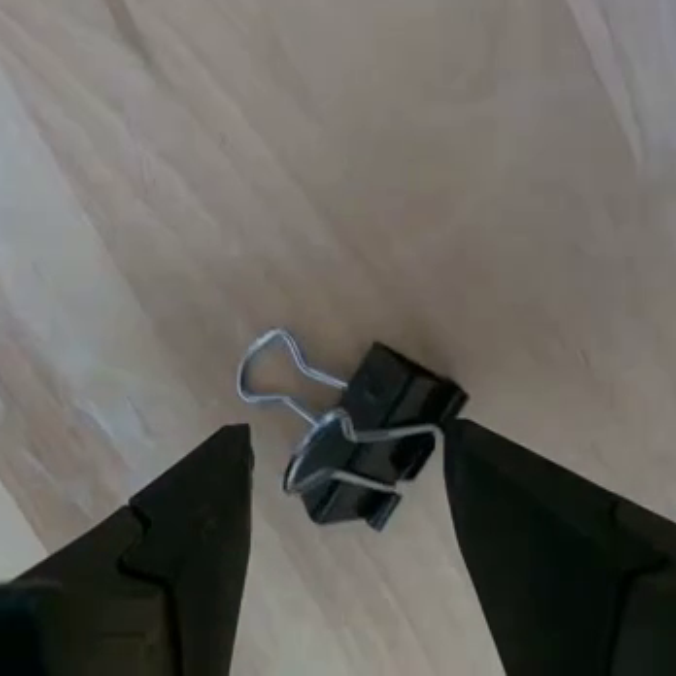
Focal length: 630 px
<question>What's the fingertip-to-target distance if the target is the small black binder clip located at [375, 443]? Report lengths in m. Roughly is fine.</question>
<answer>Around 0.01 m</answer>
